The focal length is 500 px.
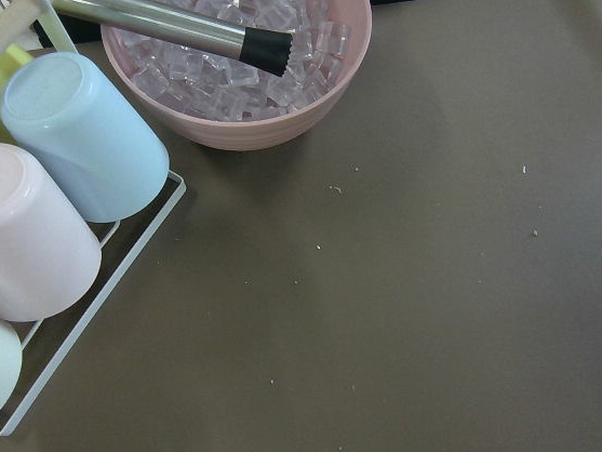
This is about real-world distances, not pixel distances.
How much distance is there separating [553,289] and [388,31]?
27.8 centimetres

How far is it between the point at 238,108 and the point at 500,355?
0.897 feet

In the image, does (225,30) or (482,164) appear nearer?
(225,30)

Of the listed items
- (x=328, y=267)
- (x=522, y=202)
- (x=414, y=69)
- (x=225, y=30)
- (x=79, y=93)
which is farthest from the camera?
(x=414, y=69)

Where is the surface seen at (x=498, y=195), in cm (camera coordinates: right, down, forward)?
(16.8, -2.6, 43.1)

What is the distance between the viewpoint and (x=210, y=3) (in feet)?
1.331

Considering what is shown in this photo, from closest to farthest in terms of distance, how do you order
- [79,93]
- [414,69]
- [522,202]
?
[79,93], [522,202], [414,69]

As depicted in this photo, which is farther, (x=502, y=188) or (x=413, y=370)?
(x=502, y=188)

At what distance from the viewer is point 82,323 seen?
368 mm

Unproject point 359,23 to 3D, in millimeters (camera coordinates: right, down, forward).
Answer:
(44, -153, 382)

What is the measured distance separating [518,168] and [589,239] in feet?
0.269

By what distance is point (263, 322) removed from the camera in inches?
15.01

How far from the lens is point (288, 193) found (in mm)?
422

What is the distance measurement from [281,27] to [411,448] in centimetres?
33.4

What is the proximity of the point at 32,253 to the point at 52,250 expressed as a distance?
11 mm

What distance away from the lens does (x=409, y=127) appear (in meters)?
0.451

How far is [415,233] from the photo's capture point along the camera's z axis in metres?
0.415

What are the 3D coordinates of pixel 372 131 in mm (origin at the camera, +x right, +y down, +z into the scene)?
(63, -84, 448)

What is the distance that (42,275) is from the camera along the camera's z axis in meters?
0.268

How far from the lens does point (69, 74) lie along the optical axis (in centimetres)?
26.5

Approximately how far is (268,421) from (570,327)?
24.2 cm

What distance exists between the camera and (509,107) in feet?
1.522

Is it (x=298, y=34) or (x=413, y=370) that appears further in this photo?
(x=298, y=34)
